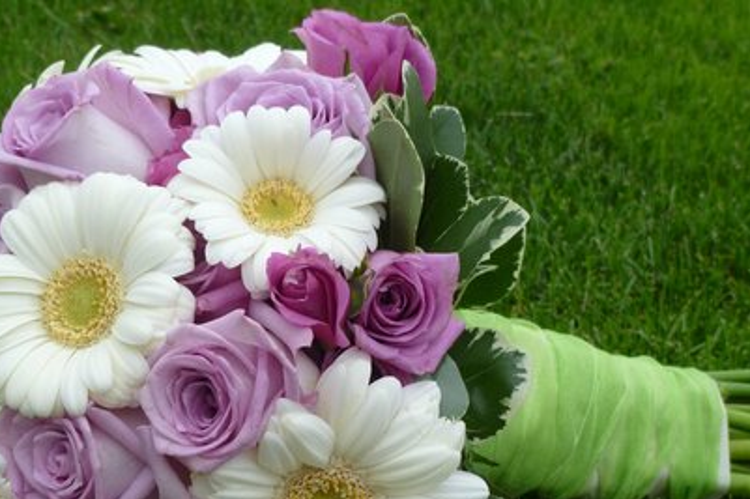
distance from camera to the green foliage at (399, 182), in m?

0.64 meters

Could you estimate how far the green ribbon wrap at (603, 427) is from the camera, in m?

0.73 meters

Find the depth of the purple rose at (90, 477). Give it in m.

0.60 meters

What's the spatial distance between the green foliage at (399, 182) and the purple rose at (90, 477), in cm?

13 centimeters

